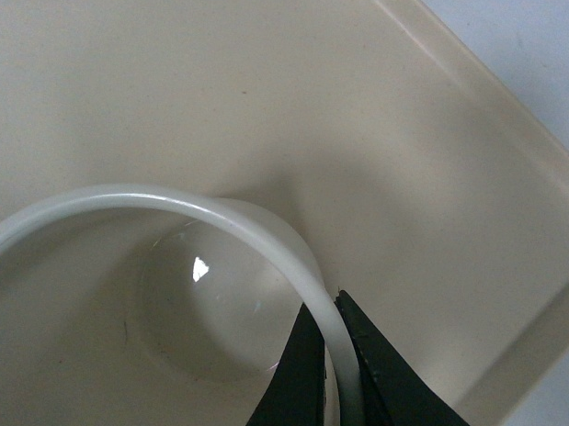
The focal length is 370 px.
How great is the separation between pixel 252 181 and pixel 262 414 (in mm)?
121

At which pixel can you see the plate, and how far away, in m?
(373, 157), 0.176 m

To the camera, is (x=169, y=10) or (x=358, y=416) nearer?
(x=358, y=416)

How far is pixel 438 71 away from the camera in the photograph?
18.1cm

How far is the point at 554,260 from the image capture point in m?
0.179

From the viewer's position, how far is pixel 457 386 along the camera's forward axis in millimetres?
172

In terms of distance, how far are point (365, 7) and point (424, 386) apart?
178 mm

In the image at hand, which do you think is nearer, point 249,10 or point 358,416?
point 358,416

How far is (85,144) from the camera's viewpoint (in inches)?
6.60

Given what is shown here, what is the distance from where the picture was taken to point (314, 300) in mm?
75

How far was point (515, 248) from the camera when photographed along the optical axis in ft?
0.585

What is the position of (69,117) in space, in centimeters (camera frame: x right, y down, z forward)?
(-10.0, -4.4, 16.8)

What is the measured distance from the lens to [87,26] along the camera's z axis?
17.3cm

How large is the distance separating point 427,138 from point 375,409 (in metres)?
0.145

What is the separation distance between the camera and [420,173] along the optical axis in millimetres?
177

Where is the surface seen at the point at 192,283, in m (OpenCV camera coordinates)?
(-0.039, 0.030, 0.155)

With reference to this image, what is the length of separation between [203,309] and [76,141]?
0.097 metres
